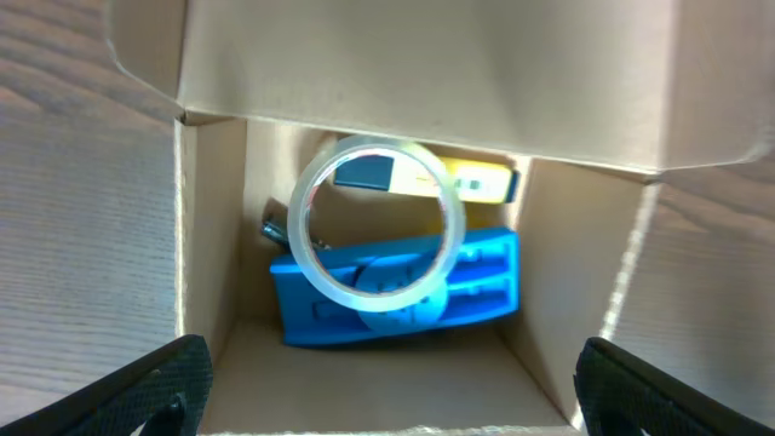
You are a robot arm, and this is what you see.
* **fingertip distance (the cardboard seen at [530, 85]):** 4.3 in
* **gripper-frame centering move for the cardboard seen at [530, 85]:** right 2.1 in, then up 2.1 in
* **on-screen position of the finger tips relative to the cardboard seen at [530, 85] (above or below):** below
